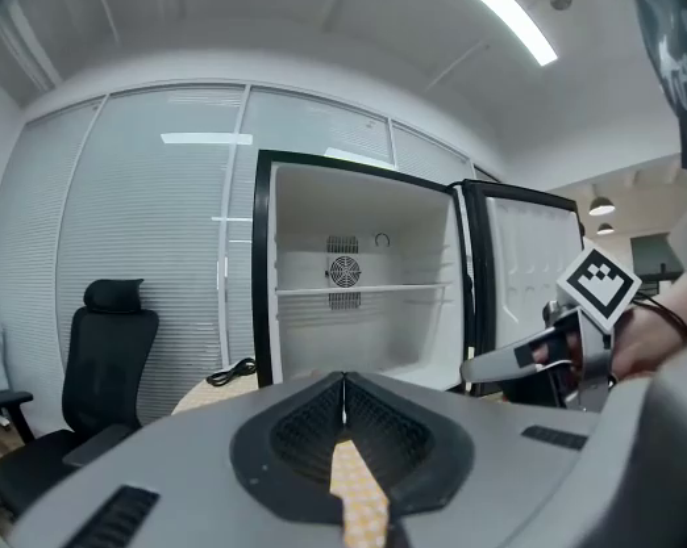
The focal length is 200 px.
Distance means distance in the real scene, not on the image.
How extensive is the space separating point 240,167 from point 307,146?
433 mm

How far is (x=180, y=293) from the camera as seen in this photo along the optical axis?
79.6 cm

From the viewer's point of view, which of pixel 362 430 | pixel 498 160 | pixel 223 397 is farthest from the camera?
pixel 498 160

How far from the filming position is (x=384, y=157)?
133.9cm

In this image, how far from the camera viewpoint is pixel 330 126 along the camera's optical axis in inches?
46.81

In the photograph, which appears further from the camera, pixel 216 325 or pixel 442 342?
pixel 216 325

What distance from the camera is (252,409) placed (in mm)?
66

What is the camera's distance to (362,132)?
4.227ft

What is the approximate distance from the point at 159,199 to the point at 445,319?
51.66 inches

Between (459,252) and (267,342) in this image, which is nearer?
(267,342)

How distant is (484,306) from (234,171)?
3.998ft

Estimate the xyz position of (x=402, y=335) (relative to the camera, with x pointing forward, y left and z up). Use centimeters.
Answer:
(55.3, -17.1, -18.0)

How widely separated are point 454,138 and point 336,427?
2.582 m

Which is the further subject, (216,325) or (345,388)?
(216,325)

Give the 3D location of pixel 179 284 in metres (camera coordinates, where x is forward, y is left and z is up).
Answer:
(0.796, 0.793, -0.048)

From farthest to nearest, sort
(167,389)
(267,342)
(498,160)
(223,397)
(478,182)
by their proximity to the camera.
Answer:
1. (498,160)
2. (167,389)
3. (223,397)
4. (478,182)
5. (267,342)

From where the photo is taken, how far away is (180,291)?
79.6 centimetres

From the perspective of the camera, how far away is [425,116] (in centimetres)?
161.8

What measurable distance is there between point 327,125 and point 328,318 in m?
1.322

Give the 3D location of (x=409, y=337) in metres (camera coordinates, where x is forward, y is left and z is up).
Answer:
(0.527, -0.186, -0.176)

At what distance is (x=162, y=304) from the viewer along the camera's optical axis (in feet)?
2.464

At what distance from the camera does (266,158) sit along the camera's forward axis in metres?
0.270

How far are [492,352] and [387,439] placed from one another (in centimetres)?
15.2
